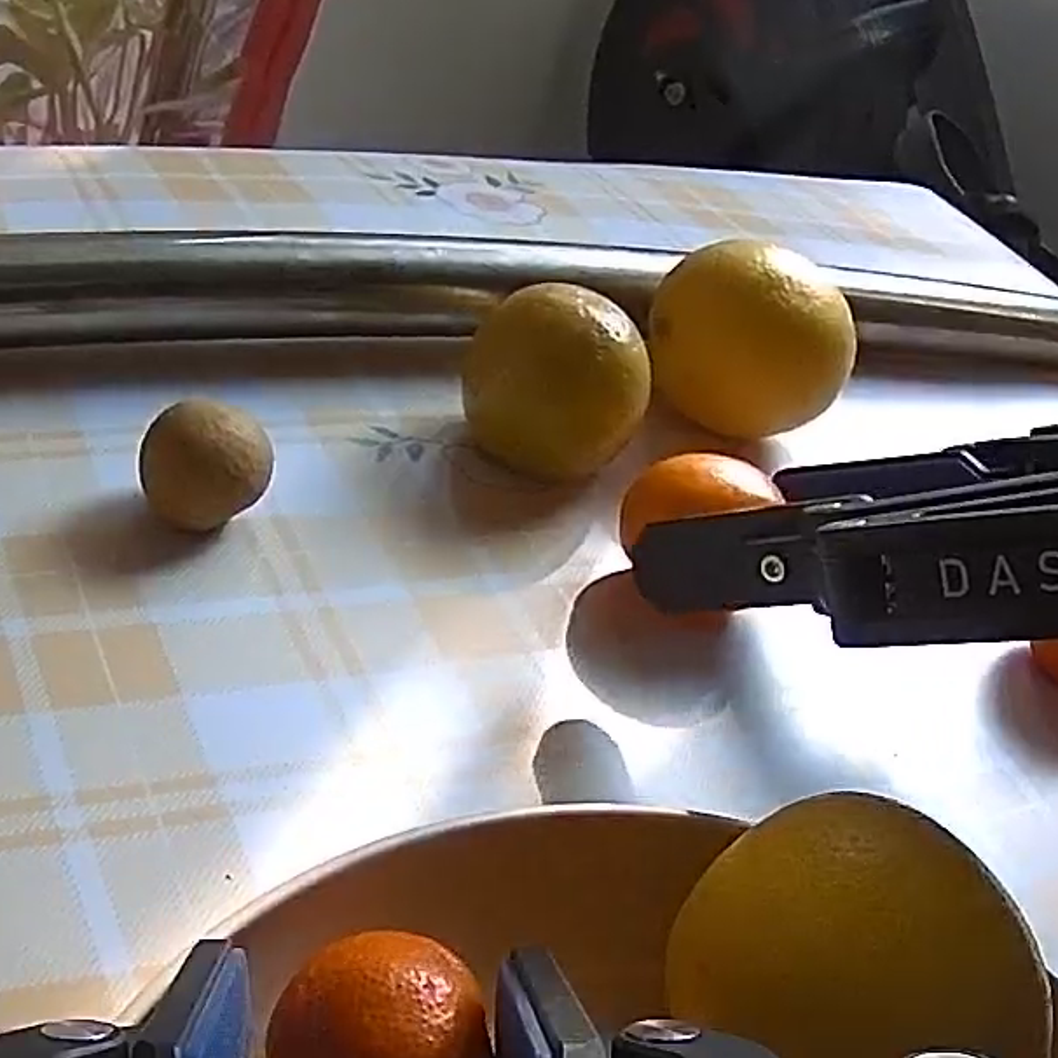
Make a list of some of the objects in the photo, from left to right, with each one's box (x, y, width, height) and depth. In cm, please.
yellow citrus fruit: [138, 396, 136, 136], 26.1 cm
yellow citrus fruit: [461, 283, 190, 199], 29.8 cm
orange fruit: [616, 450, 168, 102], 27.5 cm
yellow citrus fruit: [648, 239, 207, 201], 32.6 cm

